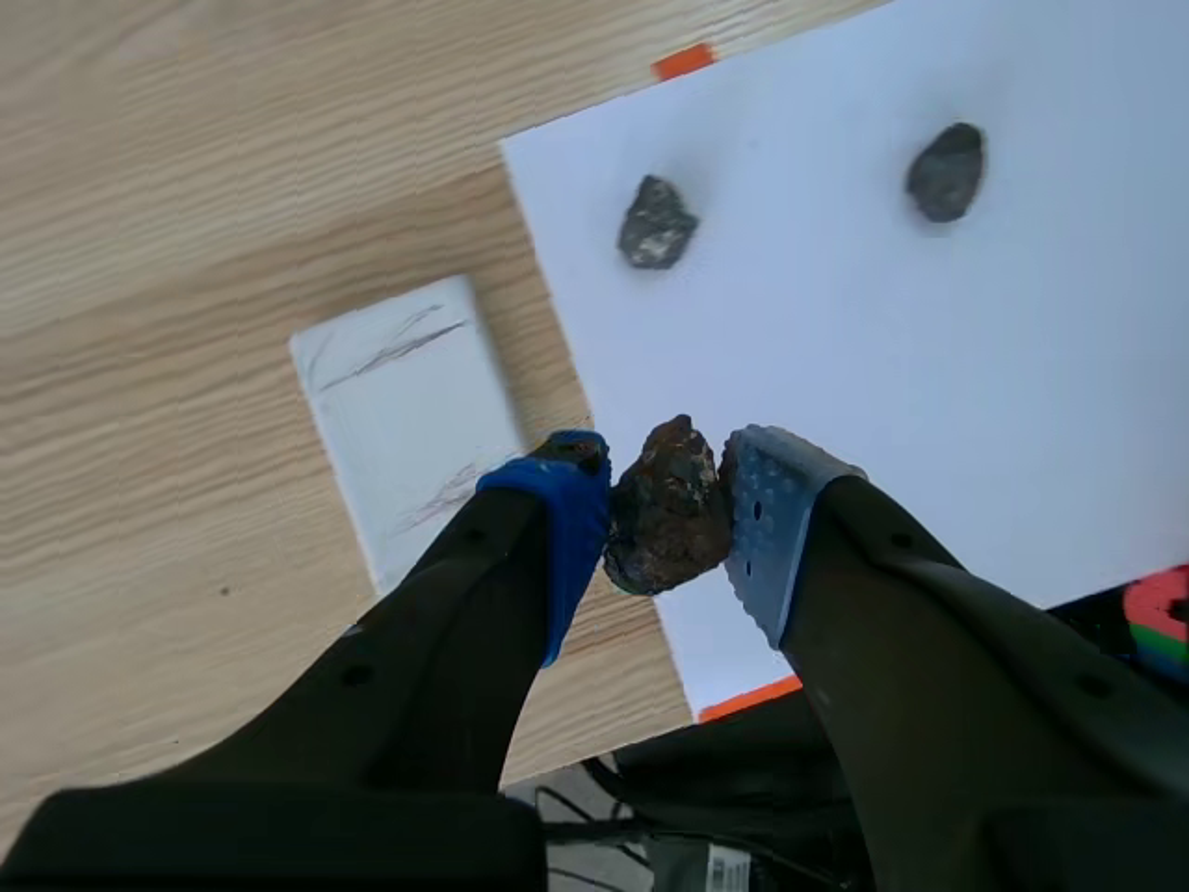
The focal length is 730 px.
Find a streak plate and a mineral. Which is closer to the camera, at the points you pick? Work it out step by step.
Streak plate: pixel (400, 419), depth ≈ 23.6 cm
Mineral: pixel (667, 508), depth ≈ 12.8 cm
Comparison: 12.8 < 23.6
Answer: mineral
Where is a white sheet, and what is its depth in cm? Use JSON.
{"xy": [892, 335], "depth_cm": 24.6}
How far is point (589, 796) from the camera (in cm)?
25.9
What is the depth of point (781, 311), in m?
0.246
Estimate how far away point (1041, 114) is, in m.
0.241
